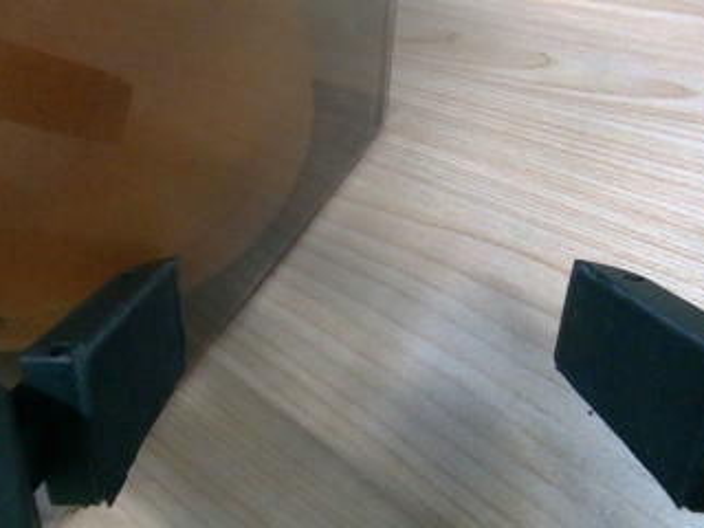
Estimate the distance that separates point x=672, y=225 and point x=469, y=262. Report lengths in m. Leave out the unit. 0.061
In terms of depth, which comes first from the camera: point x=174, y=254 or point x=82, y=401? point x=82, y=401
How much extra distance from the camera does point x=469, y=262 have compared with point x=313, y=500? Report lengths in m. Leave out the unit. 0.034
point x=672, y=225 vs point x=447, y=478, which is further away point x=672, y=225
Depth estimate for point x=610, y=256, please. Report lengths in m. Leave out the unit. 0.144
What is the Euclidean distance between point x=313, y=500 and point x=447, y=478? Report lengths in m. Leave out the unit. 0.032
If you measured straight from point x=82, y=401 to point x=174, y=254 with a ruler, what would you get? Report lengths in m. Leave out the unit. 0.041
